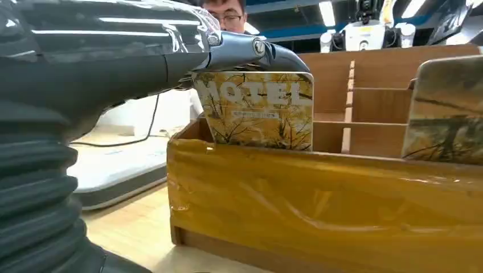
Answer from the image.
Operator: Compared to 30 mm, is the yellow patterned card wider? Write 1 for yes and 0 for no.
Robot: 1
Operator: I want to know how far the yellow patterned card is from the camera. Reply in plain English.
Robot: That's 113 mm.
